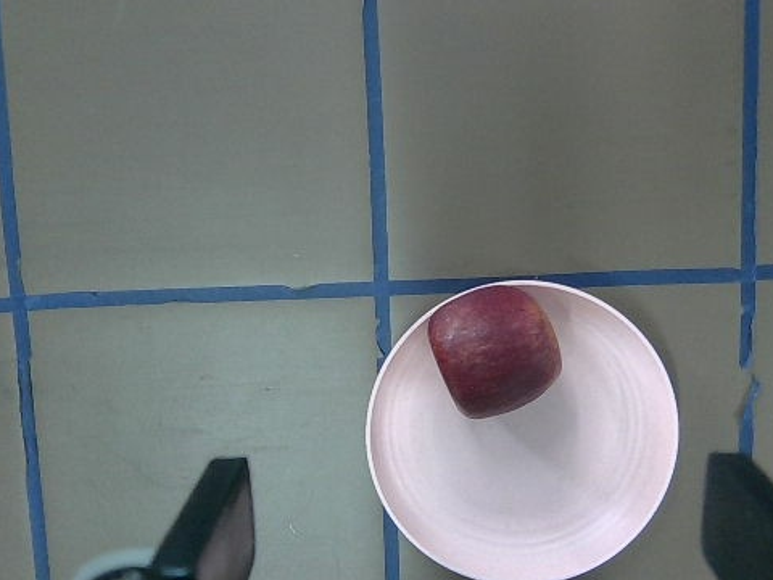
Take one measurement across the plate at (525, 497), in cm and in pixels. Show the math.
True span ≈ 19.8 cm
Opposite edges: (377, 490), (668, 379)
Span in the image = √((668 - 377)² + (490 - 379)²) = 311 px
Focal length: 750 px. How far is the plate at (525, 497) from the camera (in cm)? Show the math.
Distance from the camera = focal length · true span / span in the image = 750 · 19.8 / 311 = 47.7 cm
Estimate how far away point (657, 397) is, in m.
0.479
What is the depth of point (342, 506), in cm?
51.1
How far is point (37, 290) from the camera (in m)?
0.494
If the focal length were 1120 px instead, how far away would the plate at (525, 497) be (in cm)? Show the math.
Distance from the camera = focal length · true span / span in the image = 1120 · 19.8 / 311 = 71.3 cm
